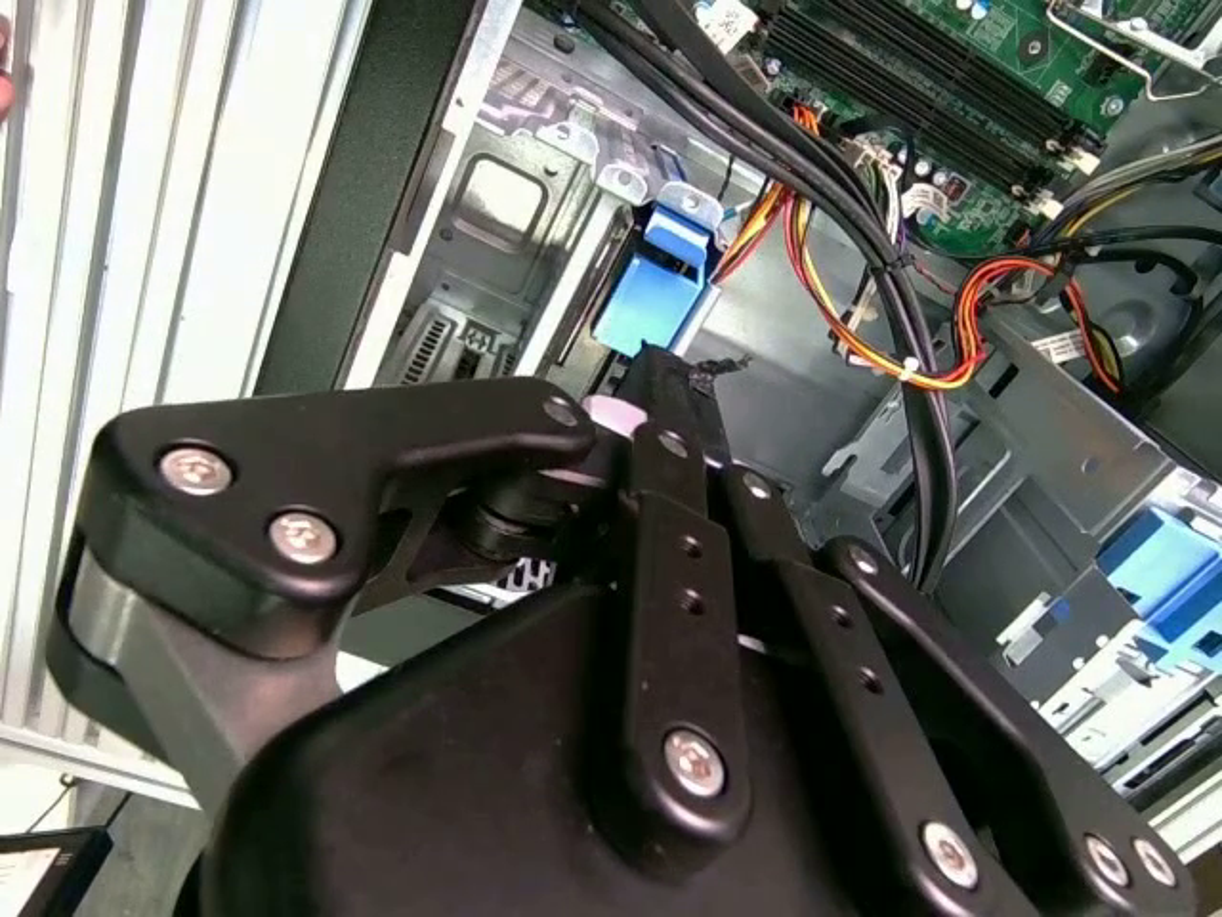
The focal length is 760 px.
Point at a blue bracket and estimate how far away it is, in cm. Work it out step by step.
Location: (652, 304)
Endpoints: (626, 354), (691, 223)
Span in pixels = sqrt((691 - 626)^2 + (354 - 223)^2) = 146 px
True span ≈ 4.0 cm
Depth = focal length * true span / span in pixels = 760 * 4.0 / 146 = 20.8 cm
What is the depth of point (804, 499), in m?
0.421
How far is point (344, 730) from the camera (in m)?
0.062
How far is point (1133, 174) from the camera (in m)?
0.309
